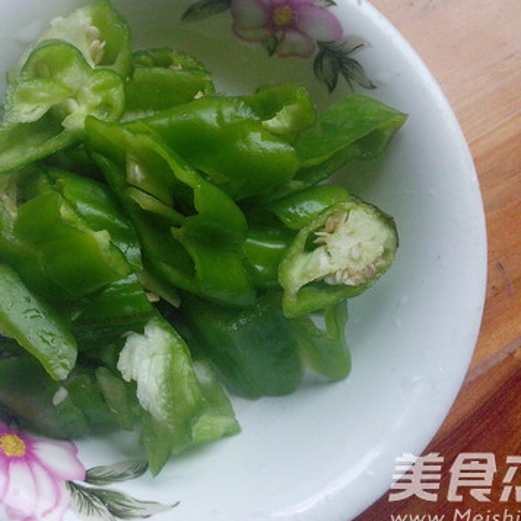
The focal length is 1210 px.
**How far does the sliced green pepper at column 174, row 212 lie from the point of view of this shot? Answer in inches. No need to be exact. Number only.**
12

